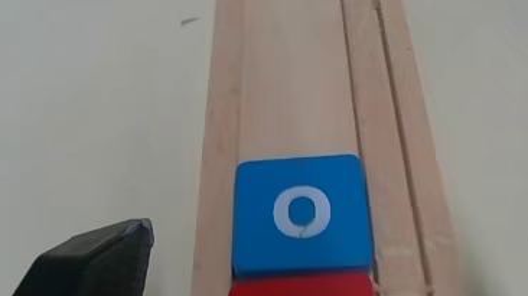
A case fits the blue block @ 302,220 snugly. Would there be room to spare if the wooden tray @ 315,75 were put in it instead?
No.
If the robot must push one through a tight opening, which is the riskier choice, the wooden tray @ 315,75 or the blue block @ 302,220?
The wooden tray.
